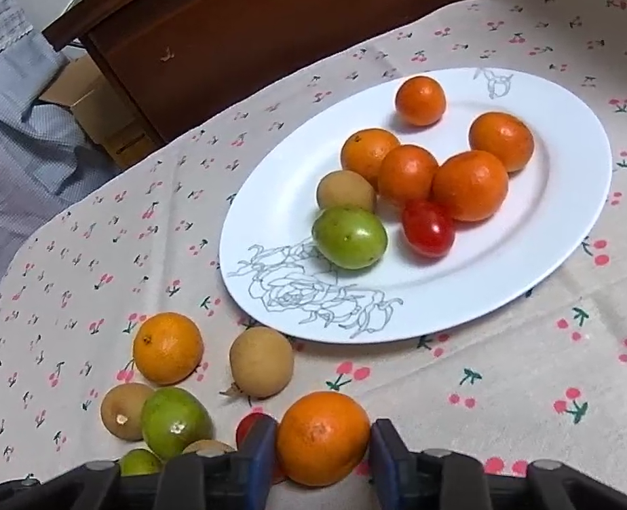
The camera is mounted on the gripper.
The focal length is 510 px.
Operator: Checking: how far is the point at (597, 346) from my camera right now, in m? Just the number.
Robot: 0.152
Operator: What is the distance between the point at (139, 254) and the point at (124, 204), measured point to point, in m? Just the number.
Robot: 0.090
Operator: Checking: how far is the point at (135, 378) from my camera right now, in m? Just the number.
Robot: 0.246
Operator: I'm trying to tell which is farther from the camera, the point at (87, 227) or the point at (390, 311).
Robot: point at (87, 227)
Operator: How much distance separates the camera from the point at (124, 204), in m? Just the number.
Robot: 0.407
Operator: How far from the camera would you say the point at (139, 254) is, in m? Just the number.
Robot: 0.338
